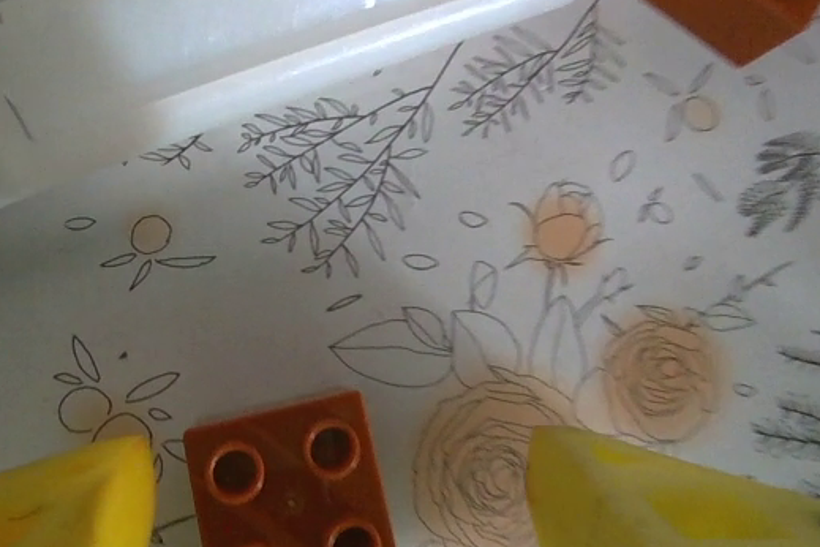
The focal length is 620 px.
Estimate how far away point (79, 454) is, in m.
0.084
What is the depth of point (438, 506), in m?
0.124
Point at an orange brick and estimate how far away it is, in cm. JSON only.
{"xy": [289, 498], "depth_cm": 10.1}
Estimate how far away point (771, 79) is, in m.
0.153
